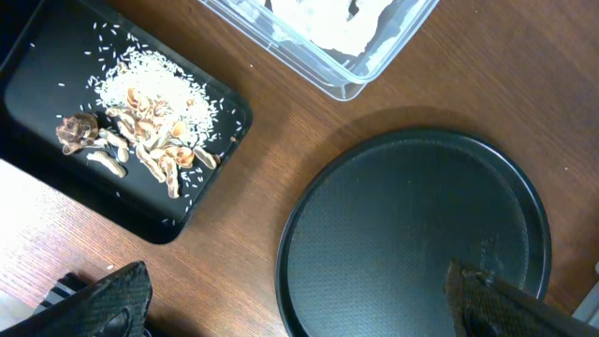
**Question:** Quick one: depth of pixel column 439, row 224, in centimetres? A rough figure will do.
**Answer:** 40cm

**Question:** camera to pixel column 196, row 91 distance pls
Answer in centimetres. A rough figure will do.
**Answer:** 34cm

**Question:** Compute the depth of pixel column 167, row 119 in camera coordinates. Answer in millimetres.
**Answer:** 342mm

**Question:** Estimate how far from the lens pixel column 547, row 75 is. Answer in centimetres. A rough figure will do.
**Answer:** 40cm

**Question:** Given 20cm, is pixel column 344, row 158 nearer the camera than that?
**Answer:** no

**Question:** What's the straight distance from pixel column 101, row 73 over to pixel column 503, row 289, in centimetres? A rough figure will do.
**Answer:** 40cm

